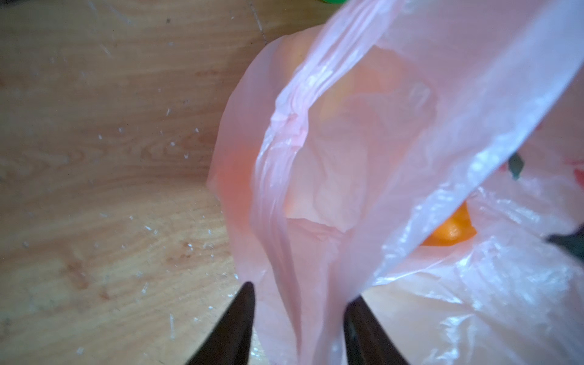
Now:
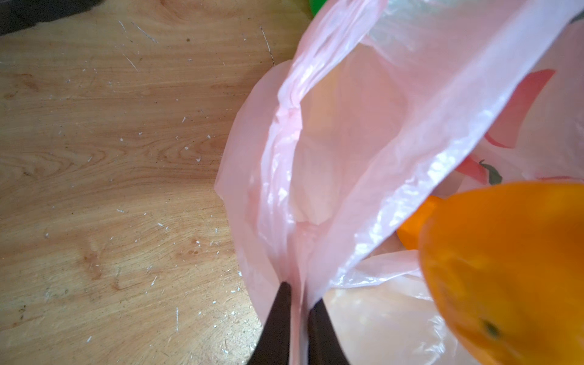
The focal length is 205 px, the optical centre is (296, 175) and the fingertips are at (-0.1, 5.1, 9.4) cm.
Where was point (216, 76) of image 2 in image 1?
[202, 61]
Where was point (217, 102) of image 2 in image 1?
[203, 91]
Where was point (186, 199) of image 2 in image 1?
[175, 199]
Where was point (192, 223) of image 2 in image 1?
[183, 225]
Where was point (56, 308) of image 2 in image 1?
[42, 320]
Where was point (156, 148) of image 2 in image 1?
[139, 145]
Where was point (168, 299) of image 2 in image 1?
[161, 306]
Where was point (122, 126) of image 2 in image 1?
[99, 122]
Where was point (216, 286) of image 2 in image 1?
[211, 291]
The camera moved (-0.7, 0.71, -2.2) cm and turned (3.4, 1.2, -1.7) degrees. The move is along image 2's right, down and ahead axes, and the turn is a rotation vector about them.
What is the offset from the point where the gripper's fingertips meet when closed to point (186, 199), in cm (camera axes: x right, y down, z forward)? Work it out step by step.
Same point in image 1: (175, 199)
Lens distortion: small
With the camera's turn undone = (175, 199) rotated by (-3.4, -1.2, 1.7) degrees = (167, 208)
Shift in x = 167 - 186 = -19 px
Pixels from centre = 167 - 296 = -129 px
Depth = (focal length * move right - pixels from centre * move ahead) / shift = (205 * (-0.7) - (-129) * (-2.2)) / (-19) = (-143.5 - 283.8) / (-19) = -427.3 / (-19) = 22.5 cm
Right of the camera ≈ -12.1 cm
Down from the camera ≈ 2.4 cm
From the fingertips = (right, down, depth) - fingertips = (-12.1, 2.4, 22.5) - (-0.1, 5.1, 9.4) = (-12.0, -2.7, 13.1) cm
If I closed now, would that point be between the fingertips? no
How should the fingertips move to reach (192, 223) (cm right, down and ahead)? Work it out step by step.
Same point in image 1: (183, 225)
Lens distortion: small
With the camera's turn undone = (183, 225) rotated by (-3.4, -1.2, 1.7) degrees = (174, 235)
Shift in x = 174 - 192 = -18 px
Pixels from centre = 174 - 296 = -122 px
Depth = (focal length * move right - pixels from centre * move ahead) / shift = (205 * (-0.7) - (-122) * (-2.2)) / (-18) = (-143.5 - 268.4) / (-18) = -411.9 / (-18) = 22.9 cm
Right of the camera ≈ -11.6 cm
Down from the camera ≈ 5.0 cm
From the fingertips = (right, down, depth) - fingertips = (-11.6, 5.0, 22.9) - (-0.1, 5.1, 9.4) = (-11.5, -0.1, 13.5) cm
If I closed now, would that point be between the fingertips? no
